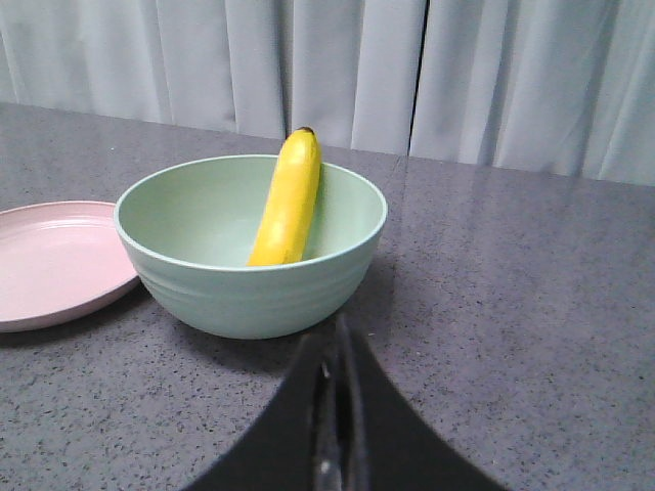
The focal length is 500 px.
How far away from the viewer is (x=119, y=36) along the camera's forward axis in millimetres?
815

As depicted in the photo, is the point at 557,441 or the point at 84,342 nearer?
the point at 557,441

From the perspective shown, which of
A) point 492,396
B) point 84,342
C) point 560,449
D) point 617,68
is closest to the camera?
point 560,449

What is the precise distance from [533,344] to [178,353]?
0.887 ft

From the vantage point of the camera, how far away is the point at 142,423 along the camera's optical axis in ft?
1.030

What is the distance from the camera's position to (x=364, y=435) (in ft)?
0.241

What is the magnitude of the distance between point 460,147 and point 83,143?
56.5 cm

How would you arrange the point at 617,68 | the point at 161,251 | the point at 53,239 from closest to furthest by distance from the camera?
the point at 161,251
the point at 53,239
the point at 617,68

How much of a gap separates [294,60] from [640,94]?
466 mm

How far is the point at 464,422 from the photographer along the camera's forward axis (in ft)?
1.062

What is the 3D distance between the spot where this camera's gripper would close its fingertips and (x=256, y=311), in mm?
208

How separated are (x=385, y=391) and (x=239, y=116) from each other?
0.775 m

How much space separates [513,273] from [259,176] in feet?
0.850

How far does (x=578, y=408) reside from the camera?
0.338 m

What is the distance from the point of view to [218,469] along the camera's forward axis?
6.6cm

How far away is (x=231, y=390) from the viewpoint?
34.0 cm

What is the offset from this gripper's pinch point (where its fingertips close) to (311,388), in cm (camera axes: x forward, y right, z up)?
(-2.9, -0.5, 0.5)

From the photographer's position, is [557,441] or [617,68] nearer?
[557,441]

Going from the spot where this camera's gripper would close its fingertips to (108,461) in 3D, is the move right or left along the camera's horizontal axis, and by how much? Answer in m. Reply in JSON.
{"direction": "left", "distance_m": 0.126}

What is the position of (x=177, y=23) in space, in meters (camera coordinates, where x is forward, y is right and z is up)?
(0.771, -0.223, 0.320)

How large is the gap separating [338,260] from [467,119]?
1.627 feet

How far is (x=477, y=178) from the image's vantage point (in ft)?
2.307

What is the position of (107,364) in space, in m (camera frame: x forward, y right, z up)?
(0.357, -0.152, -0.092)

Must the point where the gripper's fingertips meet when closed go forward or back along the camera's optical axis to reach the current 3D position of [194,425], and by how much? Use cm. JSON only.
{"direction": "forward", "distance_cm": 19.8}

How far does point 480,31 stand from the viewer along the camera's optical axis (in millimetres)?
669

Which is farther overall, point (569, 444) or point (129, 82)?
point (129, 82)

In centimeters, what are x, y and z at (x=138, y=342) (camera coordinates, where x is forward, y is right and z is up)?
(37.9, -13.9, -8.1)
